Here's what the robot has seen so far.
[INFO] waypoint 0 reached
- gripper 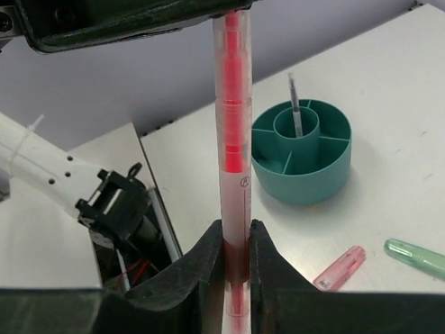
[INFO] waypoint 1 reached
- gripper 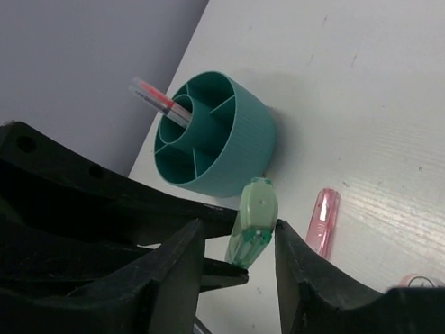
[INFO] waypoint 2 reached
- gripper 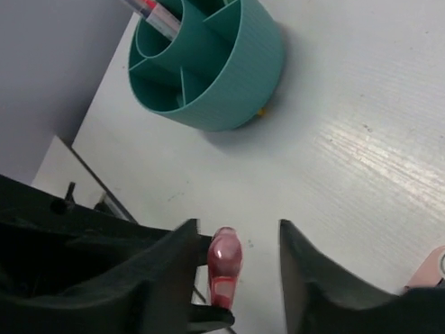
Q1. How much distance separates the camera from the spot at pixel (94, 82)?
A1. Approximately 63.5 centimeters.

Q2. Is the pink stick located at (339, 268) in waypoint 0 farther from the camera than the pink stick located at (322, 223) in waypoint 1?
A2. Yes.

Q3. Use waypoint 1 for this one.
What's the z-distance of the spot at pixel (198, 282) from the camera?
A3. Approximately 13.5 centimeters.

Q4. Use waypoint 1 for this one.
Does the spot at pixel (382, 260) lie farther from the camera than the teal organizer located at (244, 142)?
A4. No.

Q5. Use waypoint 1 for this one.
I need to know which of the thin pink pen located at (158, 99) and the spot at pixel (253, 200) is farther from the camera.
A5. The thin pink pen located at (158, 99).

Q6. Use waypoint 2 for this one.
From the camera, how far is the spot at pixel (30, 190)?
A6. Approximately 16.0 centimeters.

